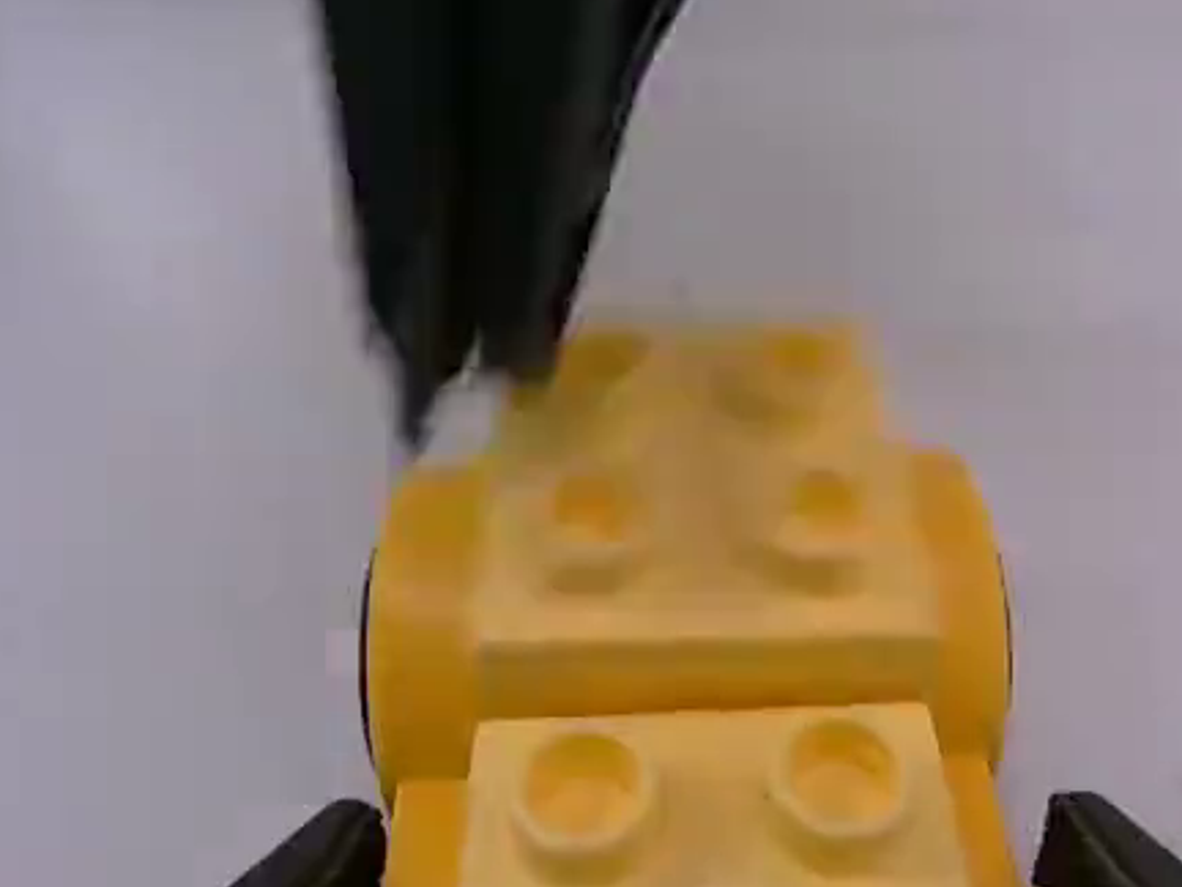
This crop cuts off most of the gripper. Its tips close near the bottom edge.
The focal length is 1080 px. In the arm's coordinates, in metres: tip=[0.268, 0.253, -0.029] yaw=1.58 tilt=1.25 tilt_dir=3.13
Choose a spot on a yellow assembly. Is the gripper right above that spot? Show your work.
Yellow assembly: pixel (707, 650)
Going straight down, the gripper lands at: (730, 860)
Gap right in the picture ≈ -0.003 m
Gap up in the picture ≈ 0.002 m
Picture right, in the arm's axes = (cos(yaw), sin(yaw)) = (cos(1.58), sin(1.58)) = (-0.009, 1.000)
Picture up, in the arm's axes = (-sin(yaw), cos(yaw)) = (-1.000, -0.009)
Move = gap right × picture right + gap up × picture up = -0.003 × (-0.009, 1.000) + 0.002 × (-1.000, -0.009) = (-0.002, -0.003) m
New position = tip + move = (0.268, 0.253) + (-0.002, -0.003) = (0.266, 0.250) m
Distance to move = √((-0.002)² + (-0.003)²) = 0.004 m
Lined up (within 0.02 m)? 0.004 < 0.02, so yes
